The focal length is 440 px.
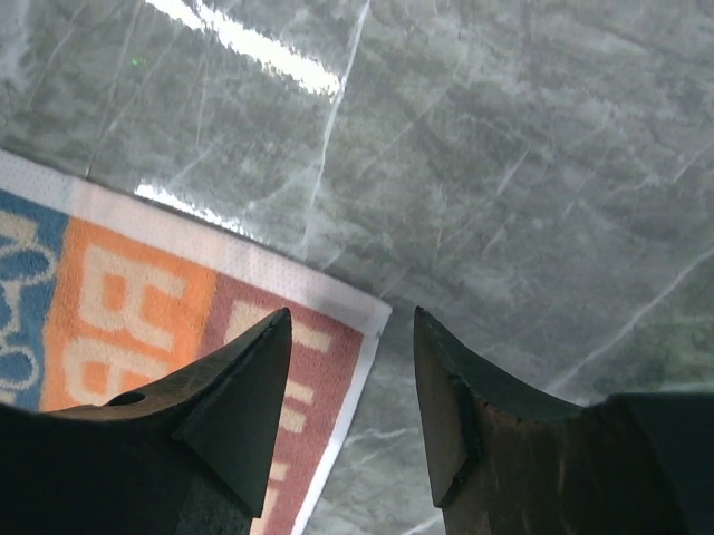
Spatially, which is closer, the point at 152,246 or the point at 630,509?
the point at 630,509

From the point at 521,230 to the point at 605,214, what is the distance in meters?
0.029

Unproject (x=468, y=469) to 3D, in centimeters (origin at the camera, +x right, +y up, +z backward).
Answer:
(1.6, -3.3, -6.9)

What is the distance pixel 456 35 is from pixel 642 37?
0.191 feet

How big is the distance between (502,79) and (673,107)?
0.057 m

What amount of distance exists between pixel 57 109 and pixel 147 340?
0.305 feet

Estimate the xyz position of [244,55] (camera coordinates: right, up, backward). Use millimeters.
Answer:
(-40, 71, -146)

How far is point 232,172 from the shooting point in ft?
0.519

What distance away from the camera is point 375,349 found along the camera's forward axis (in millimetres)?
177

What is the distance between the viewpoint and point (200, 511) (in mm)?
73

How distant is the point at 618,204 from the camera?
15.3 cm

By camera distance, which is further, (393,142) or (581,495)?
(393,142)

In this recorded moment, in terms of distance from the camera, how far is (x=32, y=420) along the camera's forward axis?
0.040 m

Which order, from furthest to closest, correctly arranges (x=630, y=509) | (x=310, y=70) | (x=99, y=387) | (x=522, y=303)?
1. (x=99, y=387)
2. (x=522, y=303)
3. (x=310, y=70)
4. (x=630, y=509)

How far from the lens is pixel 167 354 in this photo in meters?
0.182

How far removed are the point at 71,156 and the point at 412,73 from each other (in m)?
0.127

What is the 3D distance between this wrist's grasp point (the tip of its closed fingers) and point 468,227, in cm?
5.4

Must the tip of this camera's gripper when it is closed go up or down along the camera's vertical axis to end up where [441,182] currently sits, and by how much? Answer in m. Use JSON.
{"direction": "up", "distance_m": 0.048}

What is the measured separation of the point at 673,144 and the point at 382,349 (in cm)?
12.6

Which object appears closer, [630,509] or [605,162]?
[630,509]

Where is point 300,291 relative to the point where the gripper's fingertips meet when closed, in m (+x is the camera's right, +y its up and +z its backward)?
(-0.020, 0.009, -0.022)

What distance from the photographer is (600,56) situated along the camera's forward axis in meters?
0.139

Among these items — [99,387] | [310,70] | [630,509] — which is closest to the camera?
[630,509]

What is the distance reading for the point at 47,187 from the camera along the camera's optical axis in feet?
0.538

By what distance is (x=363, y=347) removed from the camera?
0.177 m

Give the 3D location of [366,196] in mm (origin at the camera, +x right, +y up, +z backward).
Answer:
(0, 25, -158)

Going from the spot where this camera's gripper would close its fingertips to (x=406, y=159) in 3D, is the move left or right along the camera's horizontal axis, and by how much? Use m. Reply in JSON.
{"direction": "right", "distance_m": 0.020}
